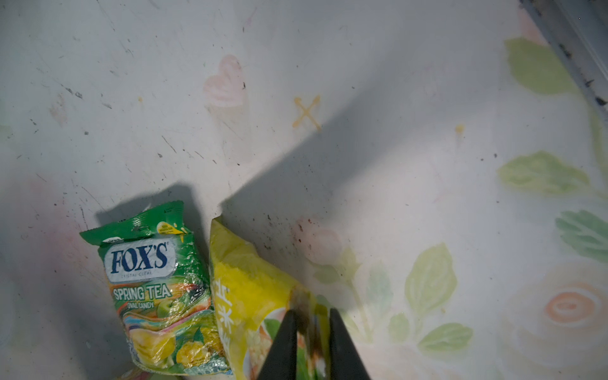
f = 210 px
Prompt: Is the green packet at 157,273 left or right of the gripper, and by how much?
Response: left 13.0 cm

Prompt: From the jaws, how far left or right is the yellow packet at 256,292?
Response: left 2.6 cm

Prompt: How far ahead, along the approach direction, is the green packet at 157,273 from the gripper fingers?
Response: around 7.4 cm

Prompt: How far forward must the end effector still travel before its fingertips come level with the yellow packet at 256,292?
Response: around 1.5 cm

